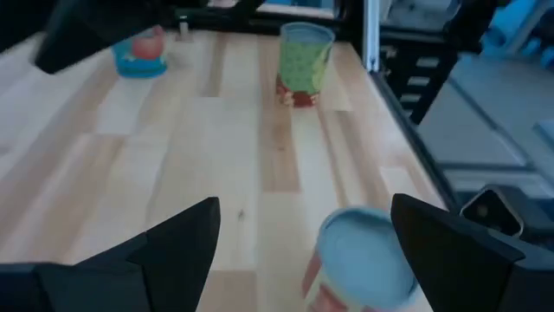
Pointing the fingers straight at the blue tomato can near (139,55) calls for a shift of 18.9 centimeters left and 5.8 centimeters up.
The distance separating the green-labelled can near (305,64) from the fingertips is 25.5 centimeters.
The along-axis distance from the fingertips to the blue tomato can near (139,55) works out to 27.9 centimeters.
